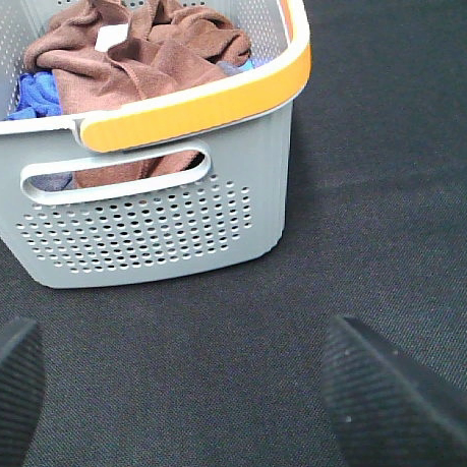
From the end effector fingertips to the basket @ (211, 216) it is 24.8 cm.
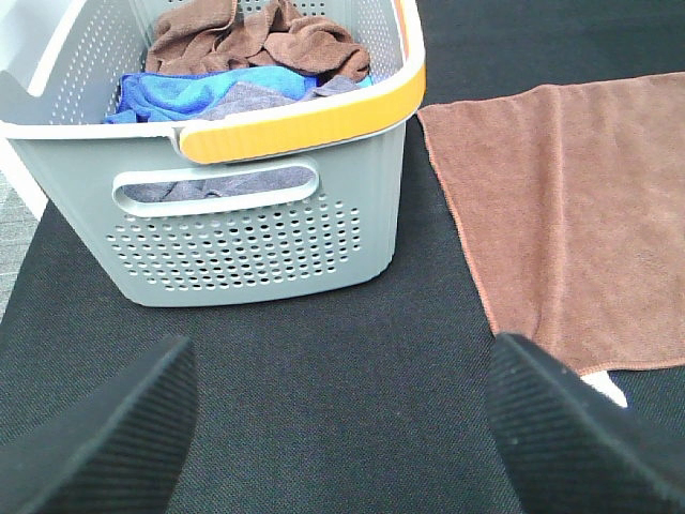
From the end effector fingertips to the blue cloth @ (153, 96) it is 43.1 cm.
